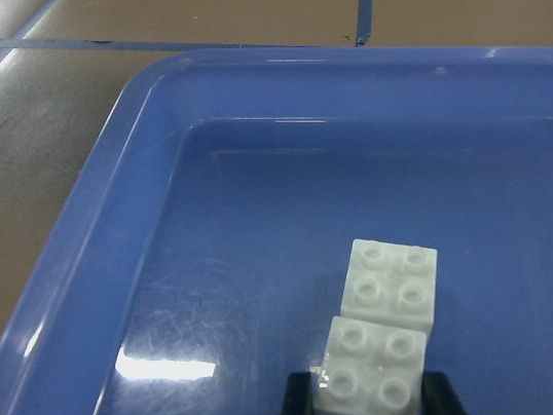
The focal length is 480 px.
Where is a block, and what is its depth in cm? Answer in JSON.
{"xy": [368, 382], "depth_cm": 15.1}
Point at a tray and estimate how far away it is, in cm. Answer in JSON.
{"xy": [183, 288], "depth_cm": 19.7}
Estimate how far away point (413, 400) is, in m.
0.147
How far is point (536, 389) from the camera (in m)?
0.167
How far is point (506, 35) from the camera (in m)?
0.319
